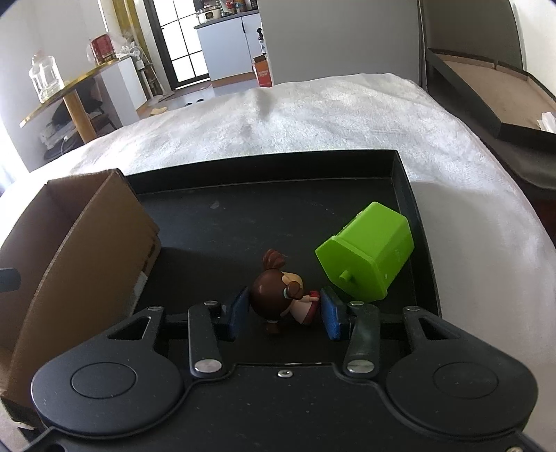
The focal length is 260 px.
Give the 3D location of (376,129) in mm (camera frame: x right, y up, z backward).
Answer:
(134, 145, -343)

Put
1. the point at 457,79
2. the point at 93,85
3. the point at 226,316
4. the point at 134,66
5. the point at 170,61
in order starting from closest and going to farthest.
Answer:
the point at 226,316 → the point at 457,79 → the point at 93,85 → the point at 134,66 → the point at 170,61

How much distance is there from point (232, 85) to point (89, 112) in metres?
1.573

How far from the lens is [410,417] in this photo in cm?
3.7

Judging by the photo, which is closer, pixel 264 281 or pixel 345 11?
pixel 264 281

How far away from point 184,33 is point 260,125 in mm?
3147

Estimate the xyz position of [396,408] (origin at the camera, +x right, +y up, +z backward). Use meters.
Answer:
(0.023, -0.038, -0.041)

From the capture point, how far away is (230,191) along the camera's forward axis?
0.283 meters

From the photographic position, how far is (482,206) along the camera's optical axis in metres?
0.206

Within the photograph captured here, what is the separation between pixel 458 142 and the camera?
0.283 m

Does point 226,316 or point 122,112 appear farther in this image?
point 122,112

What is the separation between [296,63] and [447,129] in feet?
4.233

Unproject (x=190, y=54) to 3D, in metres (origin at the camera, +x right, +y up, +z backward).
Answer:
(-1.183, 2.180, -2.552)

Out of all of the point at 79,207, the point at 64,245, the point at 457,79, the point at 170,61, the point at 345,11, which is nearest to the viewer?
the point at 64,245

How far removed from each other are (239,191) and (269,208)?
4.8cm

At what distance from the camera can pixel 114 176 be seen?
0.553 ft

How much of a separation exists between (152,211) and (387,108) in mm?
395

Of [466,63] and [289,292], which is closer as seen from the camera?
[289,292]

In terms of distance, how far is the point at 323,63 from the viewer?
1.287m

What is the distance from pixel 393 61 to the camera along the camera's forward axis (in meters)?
1.229

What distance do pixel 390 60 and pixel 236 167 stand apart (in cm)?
151.1

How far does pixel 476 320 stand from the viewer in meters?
0.141

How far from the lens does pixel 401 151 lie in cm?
29.6
